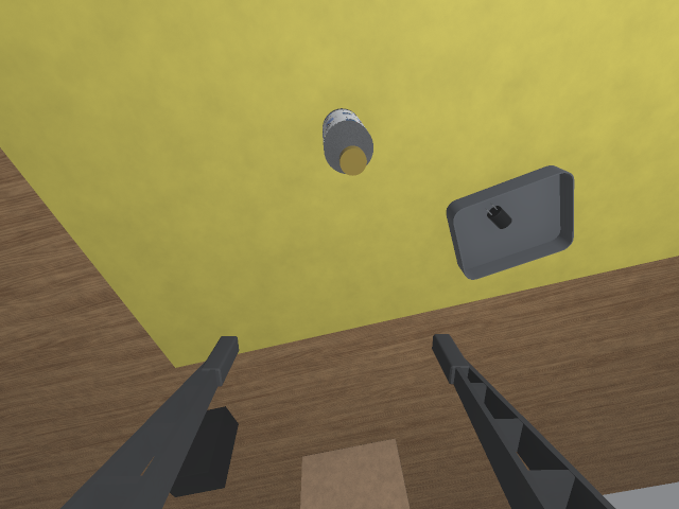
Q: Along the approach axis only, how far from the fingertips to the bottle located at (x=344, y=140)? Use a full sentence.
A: Measured along the approach axis, the fingertips are short of the bottle located at (x=344, y=140) by 0.286 metres.
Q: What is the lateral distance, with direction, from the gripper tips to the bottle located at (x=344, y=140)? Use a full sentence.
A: Measured sideways from the fingers, the position of the bottle located at (x=344, y=140) is 0.011 metres to the right.
